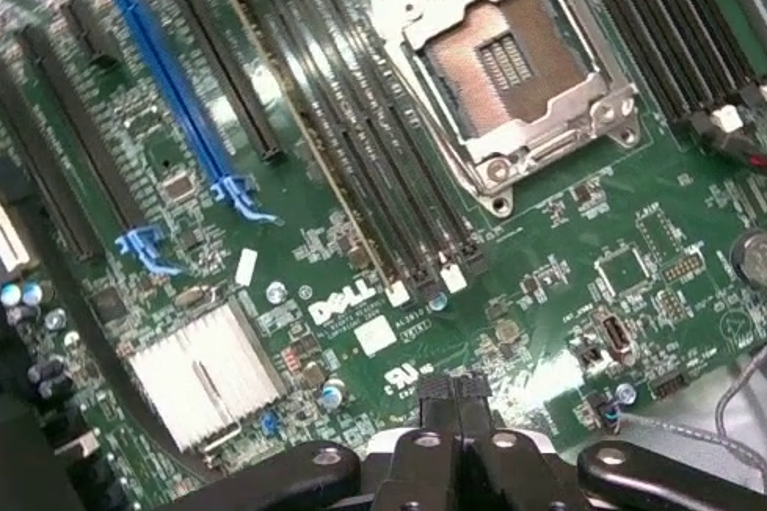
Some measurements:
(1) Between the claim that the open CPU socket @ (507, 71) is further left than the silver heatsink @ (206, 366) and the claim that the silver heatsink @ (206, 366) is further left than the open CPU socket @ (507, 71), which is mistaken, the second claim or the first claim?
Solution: The first claim.
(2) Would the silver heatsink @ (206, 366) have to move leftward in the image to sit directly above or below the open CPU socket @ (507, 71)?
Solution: No.
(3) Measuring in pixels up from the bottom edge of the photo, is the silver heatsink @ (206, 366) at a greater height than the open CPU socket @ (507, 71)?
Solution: No.
